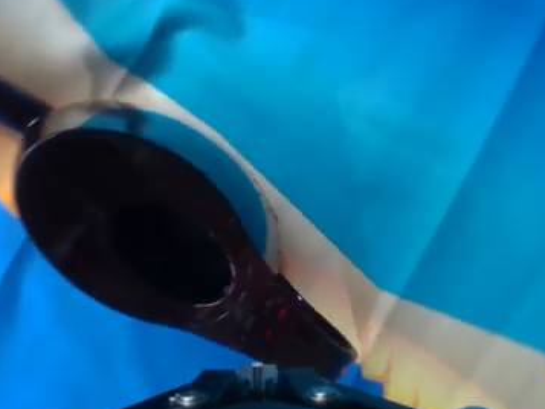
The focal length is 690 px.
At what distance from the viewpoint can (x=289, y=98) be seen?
43.8 centimetres

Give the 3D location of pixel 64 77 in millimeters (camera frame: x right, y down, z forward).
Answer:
(-127, -78, 421)

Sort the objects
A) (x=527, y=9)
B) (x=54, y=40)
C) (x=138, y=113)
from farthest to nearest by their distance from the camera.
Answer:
(x=527, y=9) > (x=54, y=40) > (x=138, y=113)

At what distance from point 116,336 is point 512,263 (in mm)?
258

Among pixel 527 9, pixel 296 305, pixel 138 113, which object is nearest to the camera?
pixel 296 305

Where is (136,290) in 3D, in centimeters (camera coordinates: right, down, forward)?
(-6.0, 3.8, 30.4)

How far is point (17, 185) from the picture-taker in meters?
0.275

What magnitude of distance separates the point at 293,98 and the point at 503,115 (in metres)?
0.136

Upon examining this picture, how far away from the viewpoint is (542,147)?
44.7cm

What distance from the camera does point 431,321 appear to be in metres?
0.451

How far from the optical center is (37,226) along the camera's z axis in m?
0.283

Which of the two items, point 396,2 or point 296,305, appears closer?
point 296,305

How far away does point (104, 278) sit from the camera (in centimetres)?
29.9

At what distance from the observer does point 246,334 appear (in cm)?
31.5

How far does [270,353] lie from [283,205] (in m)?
0.140

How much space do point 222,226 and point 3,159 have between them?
196 mm

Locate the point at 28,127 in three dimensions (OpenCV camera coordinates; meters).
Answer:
(-0.129, -0.041, 0.364)

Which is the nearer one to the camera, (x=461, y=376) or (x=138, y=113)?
(x=138, y=113)

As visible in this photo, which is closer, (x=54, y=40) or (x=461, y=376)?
(x=54, y=40)

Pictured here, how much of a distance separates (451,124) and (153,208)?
8.99 inches

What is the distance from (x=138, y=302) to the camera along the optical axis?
12.06 inches

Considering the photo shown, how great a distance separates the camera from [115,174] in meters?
0.286

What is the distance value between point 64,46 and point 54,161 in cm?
16.3
